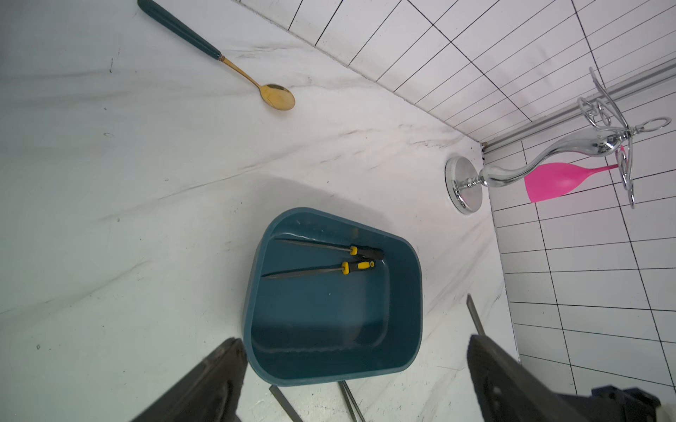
> The spoon seen at (275, 94): lateral and vertical shift needed to align the TCP (centimetres)? A rough figure will do. Return JSON. Positive means right and down.
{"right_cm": -11, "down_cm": -8}
> In gripper-forward terms, how far away is the spoon seen at (275, 94) from the tips (centimetres)? A rough figure will do. Return JSON.
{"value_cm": 32}
